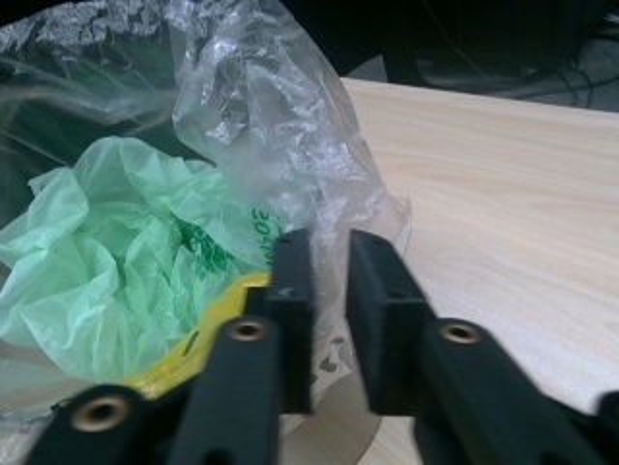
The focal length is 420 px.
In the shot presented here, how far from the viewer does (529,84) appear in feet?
4.857

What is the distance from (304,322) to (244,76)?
4.72 inches

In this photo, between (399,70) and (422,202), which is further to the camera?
(399,70)

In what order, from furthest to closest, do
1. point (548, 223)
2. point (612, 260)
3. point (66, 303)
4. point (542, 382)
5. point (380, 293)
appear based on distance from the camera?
1. point (548, 223)
2. point (612, 260)
3. point (542, 382)
4. point (66, 303)
5. point (380, 293)

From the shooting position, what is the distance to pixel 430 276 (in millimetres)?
297

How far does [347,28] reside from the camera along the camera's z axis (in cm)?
138.9

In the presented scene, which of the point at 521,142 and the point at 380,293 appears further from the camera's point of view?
the point at 521,142

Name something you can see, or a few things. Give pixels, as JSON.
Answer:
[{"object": "crumpled green bag", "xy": [117, 270]}]

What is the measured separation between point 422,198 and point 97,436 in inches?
12.78

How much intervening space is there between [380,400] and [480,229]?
0.256m

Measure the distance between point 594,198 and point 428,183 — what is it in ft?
0.378

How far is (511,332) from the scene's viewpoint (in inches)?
9.92

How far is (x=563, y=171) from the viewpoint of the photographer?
321 millimetres

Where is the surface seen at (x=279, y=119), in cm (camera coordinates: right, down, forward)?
(-1.2, -4.4, 16.1)

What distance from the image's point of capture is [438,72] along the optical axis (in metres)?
1.545

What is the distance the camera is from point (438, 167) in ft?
1.207

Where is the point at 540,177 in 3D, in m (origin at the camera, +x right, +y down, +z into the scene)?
(0.173, -0.041, 0.325)

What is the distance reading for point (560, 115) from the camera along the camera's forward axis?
0.365 meters
